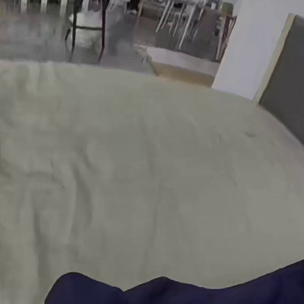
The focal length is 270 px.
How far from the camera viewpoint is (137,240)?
318 mm

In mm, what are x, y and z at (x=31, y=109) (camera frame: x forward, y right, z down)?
(489, -232, -91)

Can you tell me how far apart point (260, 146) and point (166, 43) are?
395.0cm

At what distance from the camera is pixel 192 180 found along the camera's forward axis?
45.4 cm

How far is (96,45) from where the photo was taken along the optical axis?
2.800 meters

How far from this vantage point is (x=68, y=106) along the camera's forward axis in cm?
53.4

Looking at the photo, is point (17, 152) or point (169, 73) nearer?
point (17, 152)

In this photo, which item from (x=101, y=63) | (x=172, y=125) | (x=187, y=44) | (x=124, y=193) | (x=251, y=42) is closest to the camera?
(x=124, y=193)

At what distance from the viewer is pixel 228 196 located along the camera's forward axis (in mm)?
451

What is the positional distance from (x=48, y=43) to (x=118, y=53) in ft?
2.645

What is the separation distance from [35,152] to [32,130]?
6.5cm

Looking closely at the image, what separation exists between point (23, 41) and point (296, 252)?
3173 mm

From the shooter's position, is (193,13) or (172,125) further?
(193,13)

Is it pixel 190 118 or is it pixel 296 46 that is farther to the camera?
pixel 296 46

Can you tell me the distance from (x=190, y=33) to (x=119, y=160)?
16.603 feet

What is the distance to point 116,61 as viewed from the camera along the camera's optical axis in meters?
2.640

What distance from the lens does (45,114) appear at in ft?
1.597

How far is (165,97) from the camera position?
73.0 centimetres

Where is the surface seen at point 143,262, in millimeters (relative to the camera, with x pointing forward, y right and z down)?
(294, -7, 128)

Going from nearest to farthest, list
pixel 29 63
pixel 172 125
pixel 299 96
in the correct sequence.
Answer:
pixel 172 125, pixel 29 63, pixel 299 96

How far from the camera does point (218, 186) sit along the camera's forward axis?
0.465 meters

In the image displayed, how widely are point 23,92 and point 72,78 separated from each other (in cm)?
16.0

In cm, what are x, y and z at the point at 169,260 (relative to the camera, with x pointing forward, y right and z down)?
(30.9, 2.5, 13.1)
